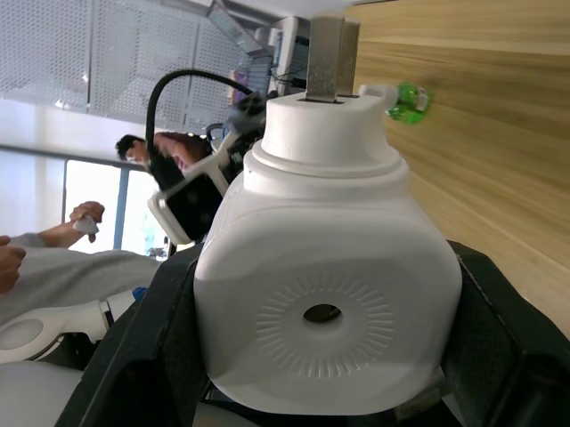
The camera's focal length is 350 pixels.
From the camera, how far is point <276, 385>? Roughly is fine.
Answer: about 8cm
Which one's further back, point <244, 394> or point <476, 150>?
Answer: point <476, 150>
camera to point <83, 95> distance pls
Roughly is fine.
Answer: about 135cm
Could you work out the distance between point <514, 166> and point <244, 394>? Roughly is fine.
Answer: about 31cm
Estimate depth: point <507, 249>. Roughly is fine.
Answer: about 29cm
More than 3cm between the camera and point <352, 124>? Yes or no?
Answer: yes
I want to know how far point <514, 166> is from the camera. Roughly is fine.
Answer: about 30cm
